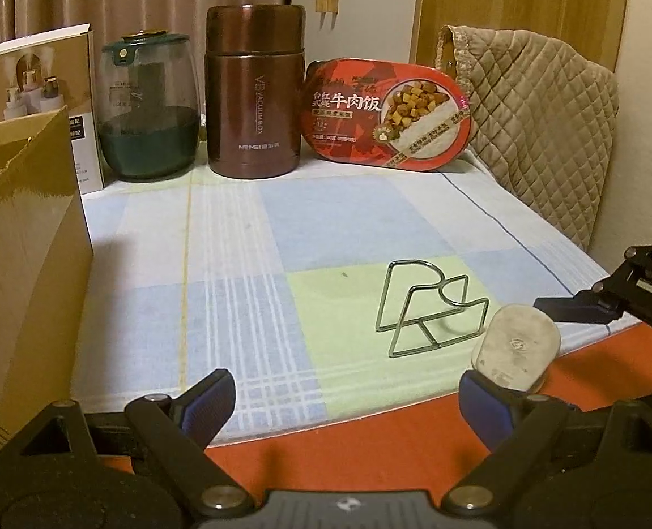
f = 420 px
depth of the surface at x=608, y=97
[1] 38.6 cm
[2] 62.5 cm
2
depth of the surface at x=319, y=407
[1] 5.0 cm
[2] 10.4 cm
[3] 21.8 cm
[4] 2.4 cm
3
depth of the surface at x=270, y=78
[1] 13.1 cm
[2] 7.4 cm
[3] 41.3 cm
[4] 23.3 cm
3
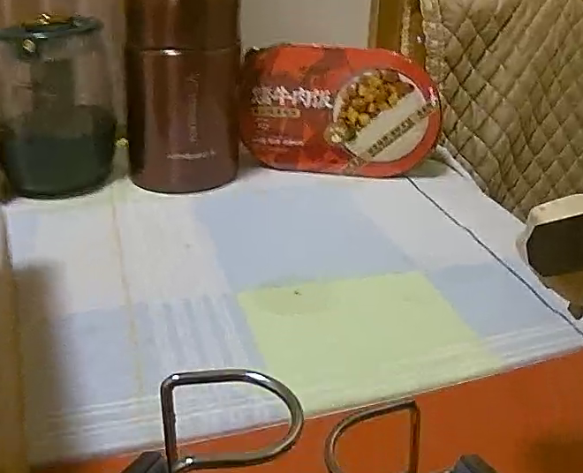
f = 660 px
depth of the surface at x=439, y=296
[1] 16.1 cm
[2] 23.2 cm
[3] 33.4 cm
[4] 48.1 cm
4
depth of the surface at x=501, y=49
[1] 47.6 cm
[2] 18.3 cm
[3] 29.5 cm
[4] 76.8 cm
4
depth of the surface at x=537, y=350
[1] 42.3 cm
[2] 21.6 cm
1
